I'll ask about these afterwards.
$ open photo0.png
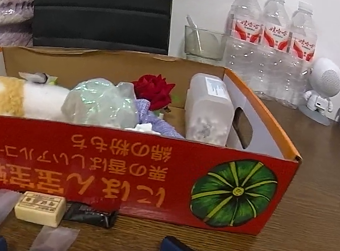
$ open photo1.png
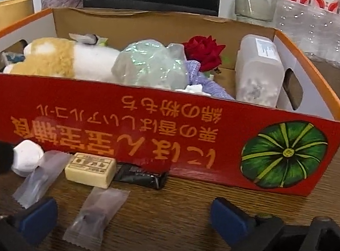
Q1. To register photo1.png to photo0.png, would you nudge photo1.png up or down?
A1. down

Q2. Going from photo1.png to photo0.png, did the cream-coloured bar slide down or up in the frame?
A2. down

